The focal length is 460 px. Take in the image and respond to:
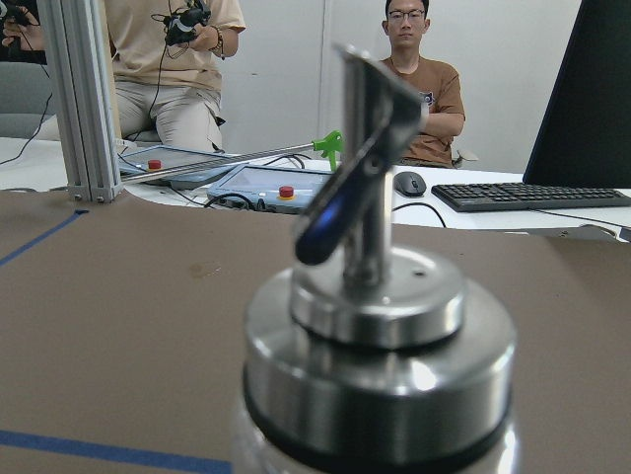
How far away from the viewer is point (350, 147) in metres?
0.17

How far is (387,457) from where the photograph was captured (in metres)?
0.16

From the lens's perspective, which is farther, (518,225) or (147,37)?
(147,37)

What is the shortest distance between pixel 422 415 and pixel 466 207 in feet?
2.83

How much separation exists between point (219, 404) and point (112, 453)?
2.74 inches

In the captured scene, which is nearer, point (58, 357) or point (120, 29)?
point (58, 357)

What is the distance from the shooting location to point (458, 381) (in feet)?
0.52

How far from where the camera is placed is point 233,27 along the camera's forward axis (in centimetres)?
165.6

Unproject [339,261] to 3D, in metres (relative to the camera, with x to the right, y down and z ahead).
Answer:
(0.010, 0.011, 0.197)

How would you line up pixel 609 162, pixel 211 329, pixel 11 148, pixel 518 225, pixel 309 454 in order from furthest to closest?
pixel 11 148 > pixel 518 225 > pixel 609 162 > pixel 211 329 > pixel 309 454

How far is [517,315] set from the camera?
1.402ft

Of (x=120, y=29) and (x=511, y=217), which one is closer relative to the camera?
(x=511, y=217)

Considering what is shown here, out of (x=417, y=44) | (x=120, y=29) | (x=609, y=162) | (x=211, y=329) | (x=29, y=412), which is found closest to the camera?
(x=29, y=412)

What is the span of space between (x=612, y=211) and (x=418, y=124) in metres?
1.04

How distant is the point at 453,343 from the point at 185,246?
1.343ft

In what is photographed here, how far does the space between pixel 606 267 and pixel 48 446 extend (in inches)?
22.33

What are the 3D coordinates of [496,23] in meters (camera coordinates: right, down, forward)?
(0.863, -1.018, 2.186)

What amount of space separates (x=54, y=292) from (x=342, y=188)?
369 mm

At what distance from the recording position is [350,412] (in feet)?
0.51

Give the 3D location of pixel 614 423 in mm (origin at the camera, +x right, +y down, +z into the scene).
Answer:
(204, 128, 310)

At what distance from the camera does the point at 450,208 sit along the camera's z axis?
3.210 ft

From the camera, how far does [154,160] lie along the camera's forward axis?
40.58 inches

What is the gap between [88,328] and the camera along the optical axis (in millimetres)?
381
